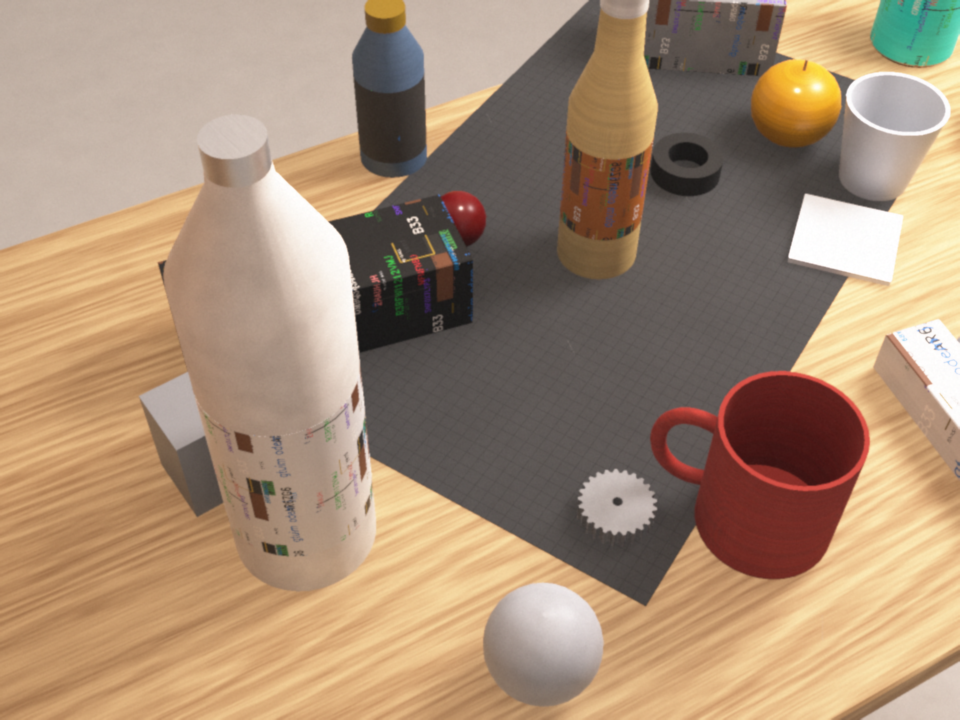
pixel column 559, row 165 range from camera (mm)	981
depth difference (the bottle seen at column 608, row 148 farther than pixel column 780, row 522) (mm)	117
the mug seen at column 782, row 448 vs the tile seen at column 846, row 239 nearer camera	mug
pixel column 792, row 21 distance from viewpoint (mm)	1117
